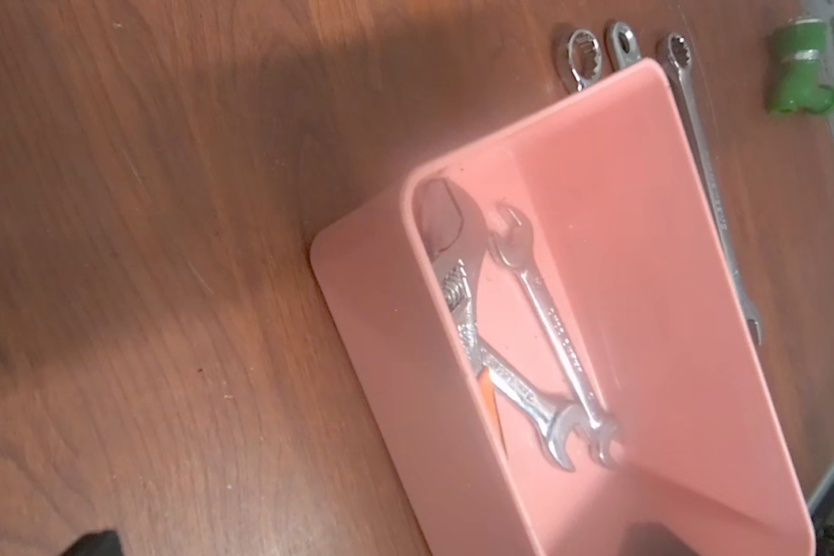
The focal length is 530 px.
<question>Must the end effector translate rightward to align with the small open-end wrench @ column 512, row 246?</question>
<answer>Yes</answer>
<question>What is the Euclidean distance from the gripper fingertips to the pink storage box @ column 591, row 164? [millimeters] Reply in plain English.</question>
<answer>The distance separating the pink storage box @ column 591, row 164 from the fingertips is 214 mm.</answer>
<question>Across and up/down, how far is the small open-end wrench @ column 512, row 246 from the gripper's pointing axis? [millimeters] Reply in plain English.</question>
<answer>Aligning the claw with the small open-end wrench @ column 512, row 246 in gripper coordinates takes 69 mm to the right and 42 mm down.</answer>
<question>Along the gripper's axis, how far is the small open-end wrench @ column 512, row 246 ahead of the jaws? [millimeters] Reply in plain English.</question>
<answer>In the gripper's forward direction, the gap from the tips to the small open-end wrench @ column 512, row 246 measures 182 mm.</answer>
